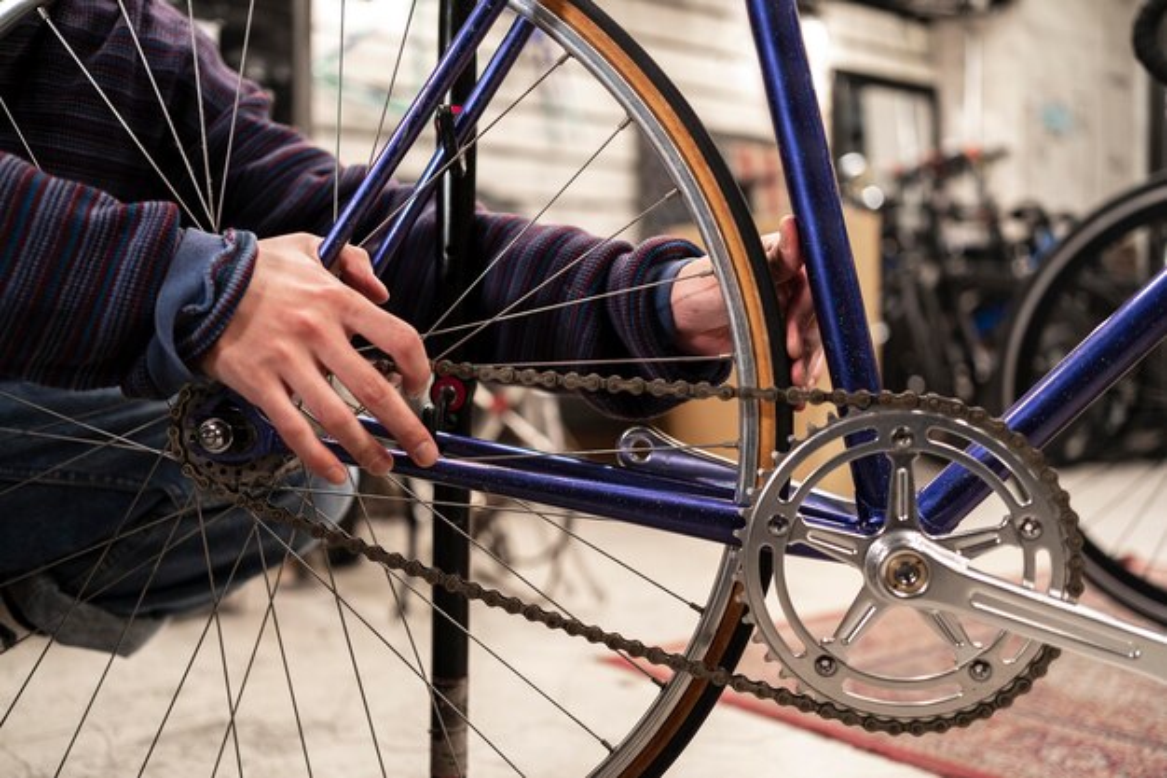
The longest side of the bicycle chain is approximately 50.3 centimeters.
